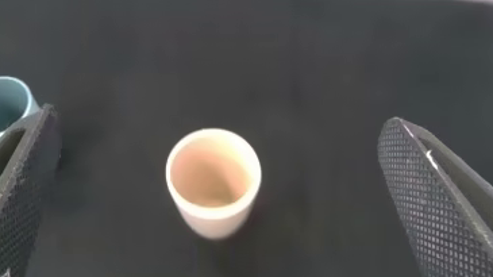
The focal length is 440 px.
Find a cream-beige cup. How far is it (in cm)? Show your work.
Location: (214, 165)
Endpoints: (177, 143), (248, 214)
Span in pixels = sqrt((248 - 177)^2 + (214 - 143)^2) = 100 px
Physical span ≈ 8.4 cm
Distance from the camera = focal length * physical span / span in pixels = 440 * 8.4 / 100 = 37.0 cm
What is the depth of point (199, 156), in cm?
39.4
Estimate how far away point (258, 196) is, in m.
0.461
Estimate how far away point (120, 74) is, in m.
0.549
